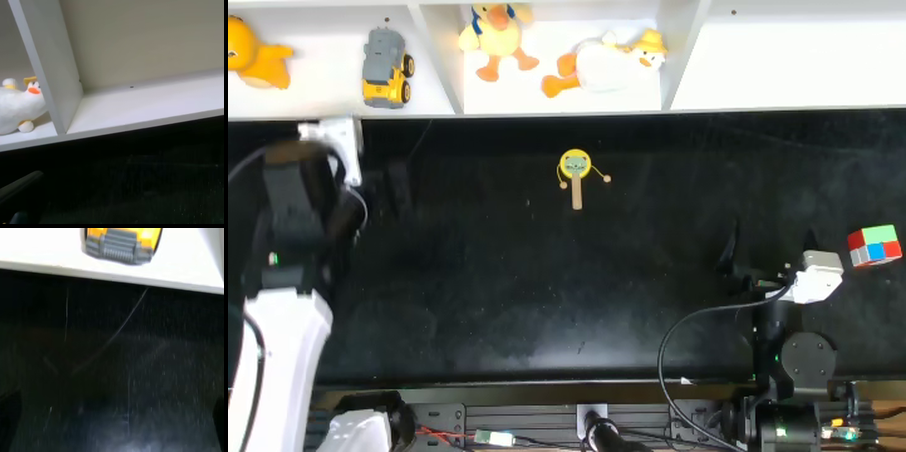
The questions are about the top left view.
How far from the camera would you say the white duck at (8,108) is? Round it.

32 centimetres

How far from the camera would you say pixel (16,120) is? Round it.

33 centimetres

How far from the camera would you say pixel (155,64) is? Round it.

44 centimetres

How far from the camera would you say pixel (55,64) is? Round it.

33 centimetres

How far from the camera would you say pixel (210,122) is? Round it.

38 centimetres

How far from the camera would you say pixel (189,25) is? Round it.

40 centimetres

